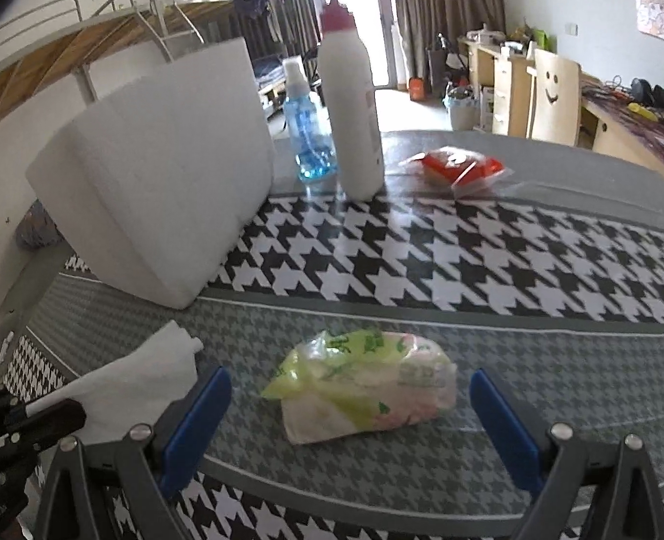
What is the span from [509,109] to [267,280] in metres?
1.68

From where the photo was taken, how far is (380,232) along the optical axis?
8.86 inches

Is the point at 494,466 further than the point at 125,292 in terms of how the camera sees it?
No

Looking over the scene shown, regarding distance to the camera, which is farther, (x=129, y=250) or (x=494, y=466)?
(x=129, y=250)

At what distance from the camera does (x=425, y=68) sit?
2.63 m

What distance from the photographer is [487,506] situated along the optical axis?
88 mm

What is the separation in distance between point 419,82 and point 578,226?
3149 millimetres

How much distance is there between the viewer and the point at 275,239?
24.5cm

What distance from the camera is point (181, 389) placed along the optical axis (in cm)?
16.0

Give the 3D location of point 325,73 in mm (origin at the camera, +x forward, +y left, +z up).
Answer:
(186, 7, 145)

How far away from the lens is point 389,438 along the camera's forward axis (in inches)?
4.88

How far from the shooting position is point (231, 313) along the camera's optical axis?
19.8cm

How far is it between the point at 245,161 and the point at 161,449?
235 mm

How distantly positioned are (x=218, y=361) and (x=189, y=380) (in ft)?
0.08

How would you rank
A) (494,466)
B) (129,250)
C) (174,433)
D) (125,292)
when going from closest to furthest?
(174,433)
(494,466)
(129,250)
(125,292)

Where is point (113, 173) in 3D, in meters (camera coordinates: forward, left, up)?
(0.130, 0.124, 0.056)

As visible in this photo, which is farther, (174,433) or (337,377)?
(337,377)

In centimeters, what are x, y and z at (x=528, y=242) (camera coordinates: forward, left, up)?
(18.9, -14.6, 2.3)

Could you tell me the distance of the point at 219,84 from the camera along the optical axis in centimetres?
18.9

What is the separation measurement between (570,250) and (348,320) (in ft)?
0.58

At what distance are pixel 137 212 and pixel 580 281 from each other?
0.29m

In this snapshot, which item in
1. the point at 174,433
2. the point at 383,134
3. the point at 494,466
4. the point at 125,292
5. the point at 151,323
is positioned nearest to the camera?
the point at 174,433

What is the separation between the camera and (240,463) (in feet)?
0.41
